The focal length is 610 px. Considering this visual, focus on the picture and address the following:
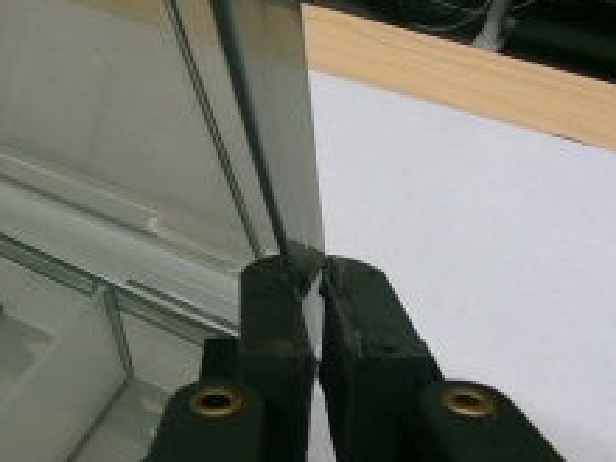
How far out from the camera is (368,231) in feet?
0.711

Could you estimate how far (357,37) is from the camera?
353mm

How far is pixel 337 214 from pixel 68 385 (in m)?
0.115

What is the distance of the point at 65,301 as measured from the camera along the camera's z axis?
157 mm

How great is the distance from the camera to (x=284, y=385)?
0.241ft

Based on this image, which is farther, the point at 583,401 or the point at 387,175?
the point at 387,175

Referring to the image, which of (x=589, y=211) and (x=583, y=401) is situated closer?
(x=583, y=401)

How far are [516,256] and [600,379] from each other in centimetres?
4.9

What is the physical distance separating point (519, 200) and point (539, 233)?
17 mm

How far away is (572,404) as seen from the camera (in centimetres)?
17.4

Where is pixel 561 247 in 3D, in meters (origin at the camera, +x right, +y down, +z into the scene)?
(0.086, 0.006, 0.217)

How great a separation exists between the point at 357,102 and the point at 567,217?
0.098 meters

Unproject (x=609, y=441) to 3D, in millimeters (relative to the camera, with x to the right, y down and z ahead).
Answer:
(81, 57, 167)

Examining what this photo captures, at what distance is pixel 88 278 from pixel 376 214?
0.117 meters

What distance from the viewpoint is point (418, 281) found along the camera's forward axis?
0.202 m

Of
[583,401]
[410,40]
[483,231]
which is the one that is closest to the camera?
[583,401]

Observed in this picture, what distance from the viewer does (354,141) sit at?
0.825 ft

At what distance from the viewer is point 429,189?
0.769 ft

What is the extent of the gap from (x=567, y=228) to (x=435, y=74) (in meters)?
0.138

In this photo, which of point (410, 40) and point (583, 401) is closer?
point (583, 401)

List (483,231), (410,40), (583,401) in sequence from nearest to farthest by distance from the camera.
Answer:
(583,401) < (483,231) < (410,40)

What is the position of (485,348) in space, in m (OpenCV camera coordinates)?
(0.053, 0.036, 0.186)

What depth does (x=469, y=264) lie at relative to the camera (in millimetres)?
209
